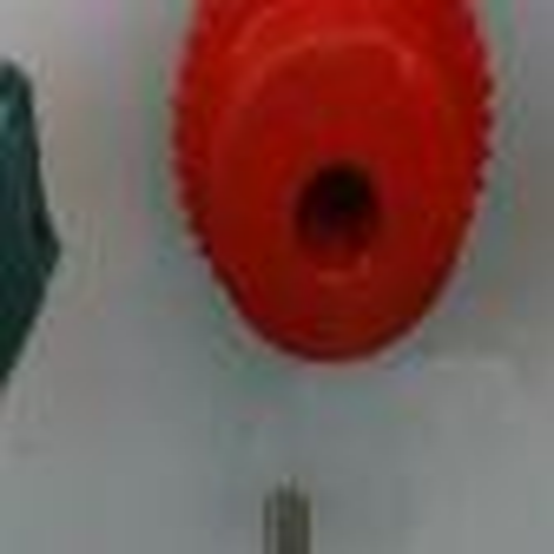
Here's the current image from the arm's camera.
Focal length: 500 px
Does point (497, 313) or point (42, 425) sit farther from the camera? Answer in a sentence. Point (42, 425) sits farther back.
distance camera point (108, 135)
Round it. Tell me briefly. Estimated at 9 inches.
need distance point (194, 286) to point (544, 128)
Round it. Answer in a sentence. That's roughly 8 inches.
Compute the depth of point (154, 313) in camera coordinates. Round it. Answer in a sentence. The depth is 10 inches.
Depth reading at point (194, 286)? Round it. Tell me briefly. Roughly 10 inches.
